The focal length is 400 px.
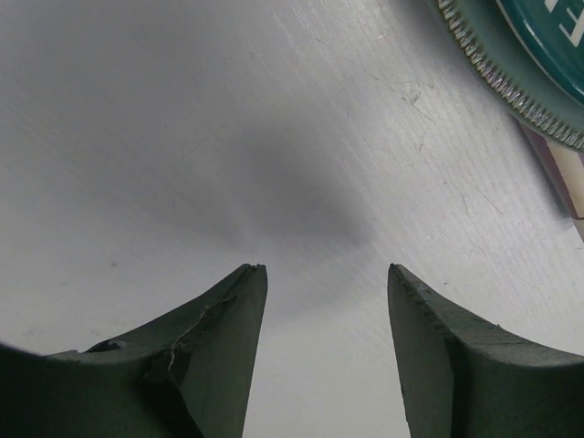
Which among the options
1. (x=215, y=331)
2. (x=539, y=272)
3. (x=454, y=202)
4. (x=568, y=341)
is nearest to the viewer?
(x=215, y=331)

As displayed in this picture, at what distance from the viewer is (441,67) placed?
0.126 meters

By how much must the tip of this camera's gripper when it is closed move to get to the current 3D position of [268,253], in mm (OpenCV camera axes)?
(-22, -5, 18)

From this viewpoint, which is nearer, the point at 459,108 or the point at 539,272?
the point at 459,108

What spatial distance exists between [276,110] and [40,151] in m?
0.081

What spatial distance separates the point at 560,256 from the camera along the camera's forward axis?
0.554 feet

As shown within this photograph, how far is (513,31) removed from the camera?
90mm

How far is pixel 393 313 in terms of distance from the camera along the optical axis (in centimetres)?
13.2

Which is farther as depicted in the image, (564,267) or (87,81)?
(564,267)

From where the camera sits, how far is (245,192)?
0.151 metres

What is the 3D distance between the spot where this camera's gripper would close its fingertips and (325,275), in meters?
0.025

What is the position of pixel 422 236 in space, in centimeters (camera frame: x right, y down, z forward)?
(5.5, 0.7, 16.3)

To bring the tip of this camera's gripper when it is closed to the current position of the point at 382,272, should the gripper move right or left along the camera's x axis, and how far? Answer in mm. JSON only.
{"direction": "right", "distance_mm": 28}

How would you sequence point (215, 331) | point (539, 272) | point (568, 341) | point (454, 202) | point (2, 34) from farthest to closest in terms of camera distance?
point (568, 341) → point (539, 272) → point (454, 202) → point (2, 34) → point (215, 331)

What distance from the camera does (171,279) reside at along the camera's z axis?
0.173 metres

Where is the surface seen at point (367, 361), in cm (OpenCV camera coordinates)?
(4.0, 7.6, 20.6)

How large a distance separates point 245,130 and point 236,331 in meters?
0.067

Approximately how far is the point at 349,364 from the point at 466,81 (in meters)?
0.149

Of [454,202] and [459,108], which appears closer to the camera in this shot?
[459,108]

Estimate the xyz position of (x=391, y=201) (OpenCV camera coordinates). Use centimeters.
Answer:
(3.9, -0.7, 15.3)

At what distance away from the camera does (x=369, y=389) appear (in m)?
0.219

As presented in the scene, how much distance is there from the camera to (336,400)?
22.4 centimetres

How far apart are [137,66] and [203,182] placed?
0.043 meters

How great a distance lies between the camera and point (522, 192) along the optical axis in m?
0.151

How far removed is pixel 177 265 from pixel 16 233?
60 millimetres

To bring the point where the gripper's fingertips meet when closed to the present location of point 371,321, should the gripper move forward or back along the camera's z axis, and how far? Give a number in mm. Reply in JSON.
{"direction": "forward", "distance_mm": 41}

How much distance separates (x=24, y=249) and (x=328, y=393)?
0.162 m
